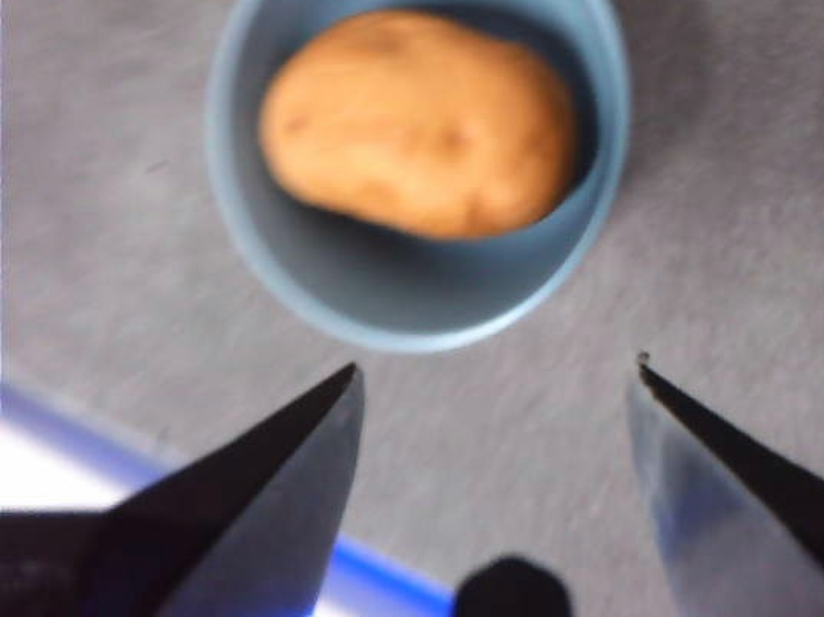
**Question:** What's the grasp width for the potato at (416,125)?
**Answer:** 58 millimetres

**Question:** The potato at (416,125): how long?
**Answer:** 87 millimetres

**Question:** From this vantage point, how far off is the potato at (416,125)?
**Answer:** 176 millimetres

